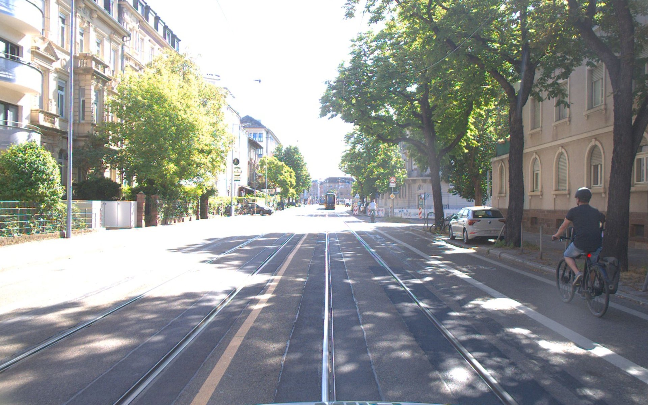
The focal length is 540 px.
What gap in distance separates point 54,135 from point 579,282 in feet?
97.5

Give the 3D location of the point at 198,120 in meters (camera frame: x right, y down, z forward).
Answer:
(-7.91, -4.51, 32.93)

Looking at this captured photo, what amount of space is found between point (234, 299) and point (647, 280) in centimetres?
781

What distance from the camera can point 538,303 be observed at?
8.67m

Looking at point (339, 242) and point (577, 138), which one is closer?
point (339, 242)

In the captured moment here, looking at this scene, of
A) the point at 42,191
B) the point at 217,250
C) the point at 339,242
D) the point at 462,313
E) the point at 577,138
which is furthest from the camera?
the point at 577,138

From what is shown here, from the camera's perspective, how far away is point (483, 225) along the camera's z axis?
21682 millimetres

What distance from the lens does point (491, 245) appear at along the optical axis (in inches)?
833

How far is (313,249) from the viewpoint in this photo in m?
17.7

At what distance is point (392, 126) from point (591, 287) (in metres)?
23.2

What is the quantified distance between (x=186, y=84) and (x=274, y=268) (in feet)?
75.8

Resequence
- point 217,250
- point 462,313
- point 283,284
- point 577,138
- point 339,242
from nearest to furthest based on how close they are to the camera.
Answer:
point 462,313 < point 283,284 < point 217,250 < point 339,242 < point 577,138

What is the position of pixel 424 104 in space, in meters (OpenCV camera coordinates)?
(5.19, -4.93, 29.72)

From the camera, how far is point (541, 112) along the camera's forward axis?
26736 millimetres

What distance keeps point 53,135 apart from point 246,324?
1100 inches

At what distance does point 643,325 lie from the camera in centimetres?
732

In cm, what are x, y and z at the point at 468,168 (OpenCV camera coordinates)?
(1142, -240, 4475)

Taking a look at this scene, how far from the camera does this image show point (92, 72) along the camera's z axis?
1315 inches

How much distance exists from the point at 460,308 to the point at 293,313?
251 cm

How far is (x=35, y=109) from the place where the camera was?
28720 mm

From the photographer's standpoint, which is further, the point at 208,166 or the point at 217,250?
the point at 208,166

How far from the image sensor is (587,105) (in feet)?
72.1

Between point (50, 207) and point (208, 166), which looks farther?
point (208, 166)
